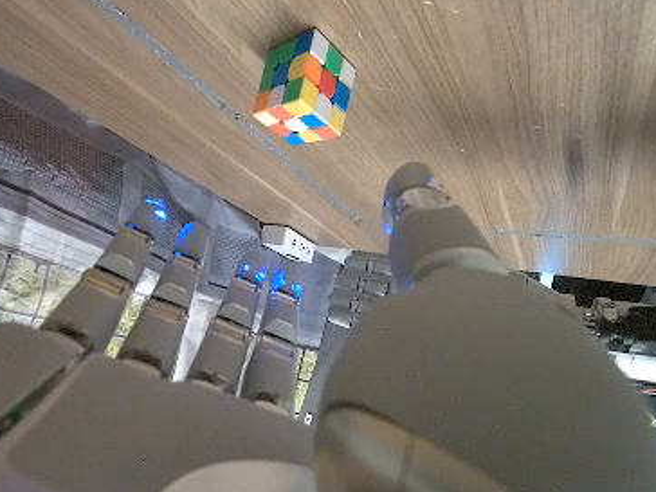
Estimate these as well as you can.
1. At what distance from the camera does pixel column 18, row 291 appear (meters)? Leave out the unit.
0.435
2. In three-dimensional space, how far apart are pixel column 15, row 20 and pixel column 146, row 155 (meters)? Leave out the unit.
0.298
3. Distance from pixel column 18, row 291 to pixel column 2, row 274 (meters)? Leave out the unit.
0.027
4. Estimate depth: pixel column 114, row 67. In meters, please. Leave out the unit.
0.427
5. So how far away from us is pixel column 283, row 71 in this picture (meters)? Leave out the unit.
0.336
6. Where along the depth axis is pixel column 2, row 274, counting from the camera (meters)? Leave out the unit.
0.420
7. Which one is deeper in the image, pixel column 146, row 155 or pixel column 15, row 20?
pixel column 146, row 155
